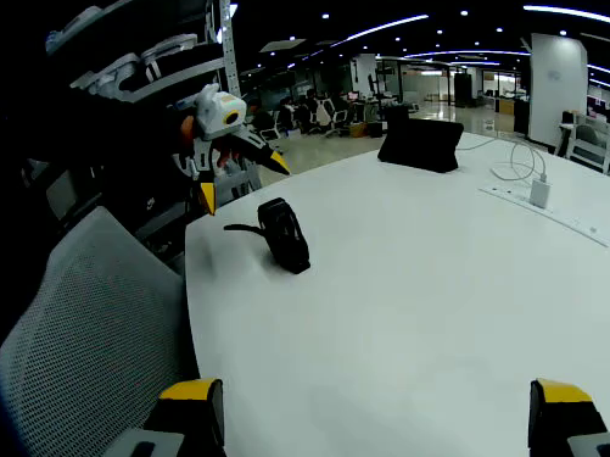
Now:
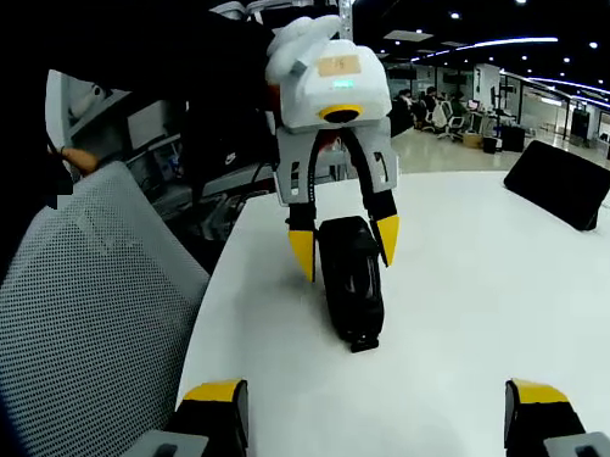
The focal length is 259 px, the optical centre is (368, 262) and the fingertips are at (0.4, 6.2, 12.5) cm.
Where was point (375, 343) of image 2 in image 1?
[308, 264]
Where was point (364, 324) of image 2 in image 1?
[299, 257]
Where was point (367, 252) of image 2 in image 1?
[289, 213]
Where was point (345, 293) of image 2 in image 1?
[282, 236]
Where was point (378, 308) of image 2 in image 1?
[303, 244]
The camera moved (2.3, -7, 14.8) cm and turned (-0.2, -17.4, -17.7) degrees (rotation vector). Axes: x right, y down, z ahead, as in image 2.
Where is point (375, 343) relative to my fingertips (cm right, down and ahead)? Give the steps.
Match in image 1: (308, 264)
Lens distortion: small
With the camera's turn undone = (308, 264) rotated by (0.2, 17.4, 17.7) degrees = (389, 257)
Shift in y = 257 - 343 = -86 px
Pixels from centre = 257 - 262 = -5 px
Depth = (focal length * move down - pixels from centre * move ahead) / shift = (259 * (-7) - (-5) * 14.8) / (-86) = (-1813 - (-74)) / (-86) = -1739 / (-86) = 20.2 cm
Right of the camera ≈ 0.6 cm
Down from the camera ≈ 6.5 cm
Offset = (right, down, depth) - fingertips = (0.6, 6.5, 20.2) - (0.4, 6.2, 12.5) = (0.2, 0.3, 7.7) cm
Is that point where the fingertips would close? no
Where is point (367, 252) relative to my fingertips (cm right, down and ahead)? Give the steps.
Match in image 1: (289, 213)
Lens distortion: too large to triangulate
Estimated depth ≈ 18.8 cm
Right of the camera = (x - centre x) * depth / focal length = (367 - 368) * 18.8 / 259 = -0.1 cm
Down from the camera = (y - centre y) * depth / focal length = (252 - 262) * 18.8 / 259 = -0.7 cm
Offset = (right, down, depth) - fingertips = (-0.1, -0.7, 18.8) - (0.4, 6.2, 12.5) = (-0.5, -6.9, 6.3) cm
Is that point where the fingertips would close? no
